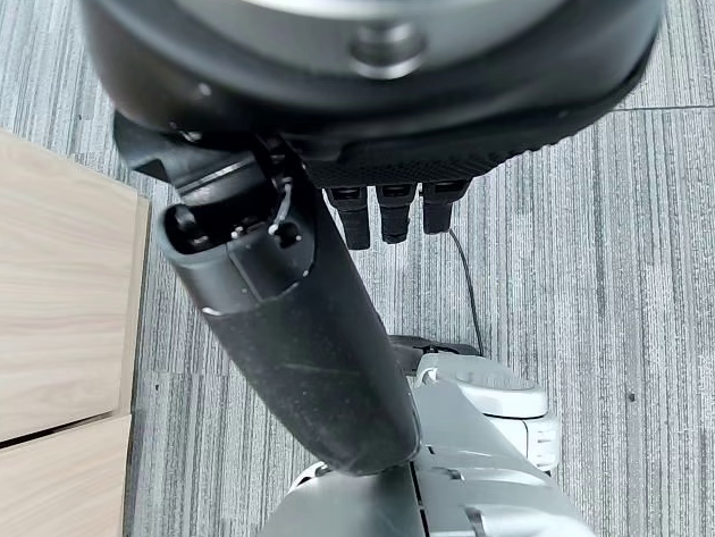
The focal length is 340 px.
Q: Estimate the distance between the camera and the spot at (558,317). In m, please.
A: 0.561 m
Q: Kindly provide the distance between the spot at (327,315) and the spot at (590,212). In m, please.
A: 0.642 m
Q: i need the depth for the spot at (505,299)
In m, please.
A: 0.579 m
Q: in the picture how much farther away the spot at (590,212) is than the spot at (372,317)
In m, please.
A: 0.487 m
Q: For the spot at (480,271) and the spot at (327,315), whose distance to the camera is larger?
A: The spot at (480,271)
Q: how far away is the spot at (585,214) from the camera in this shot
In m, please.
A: 0.574 m
